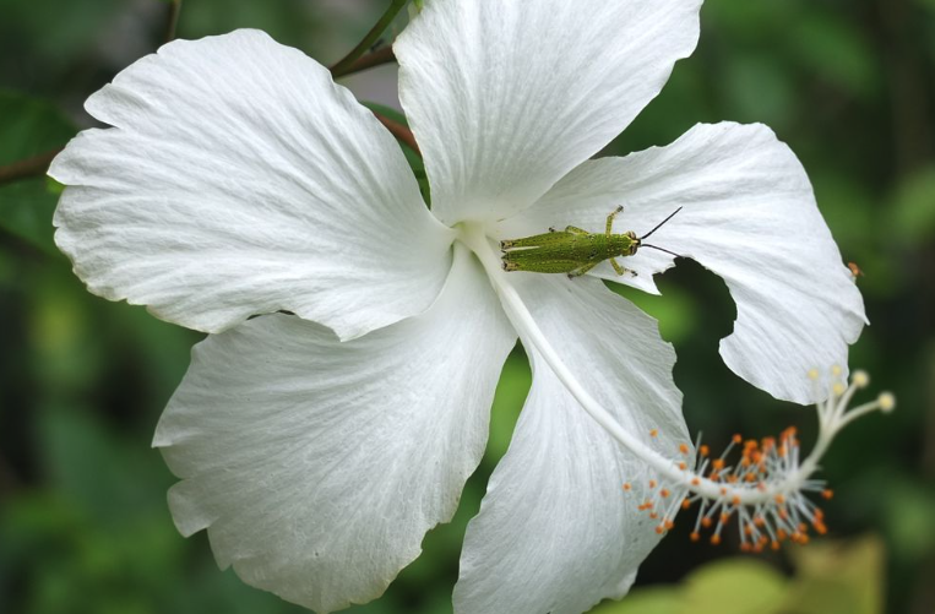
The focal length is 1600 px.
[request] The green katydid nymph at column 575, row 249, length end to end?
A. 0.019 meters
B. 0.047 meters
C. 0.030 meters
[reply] C. 0.030 meters
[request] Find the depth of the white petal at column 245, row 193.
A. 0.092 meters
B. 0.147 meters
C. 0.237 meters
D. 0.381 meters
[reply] C. 0.237 meters
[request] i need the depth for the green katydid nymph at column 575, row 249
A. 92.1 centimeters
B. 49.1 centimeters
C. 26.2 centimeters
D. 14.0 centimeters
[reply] C. 26.2 centimeters
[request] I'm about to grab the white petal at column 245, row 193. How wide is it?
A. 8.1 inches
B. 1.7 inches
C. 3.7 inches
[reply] B. 1.7 inches
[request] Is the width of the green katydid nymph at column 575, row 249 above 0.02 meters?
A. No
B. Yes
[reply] A. No
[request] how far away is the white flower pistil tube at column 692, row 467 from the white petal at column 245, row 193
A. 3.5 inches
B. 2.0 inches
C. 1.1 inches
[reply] A. 3.5 inches
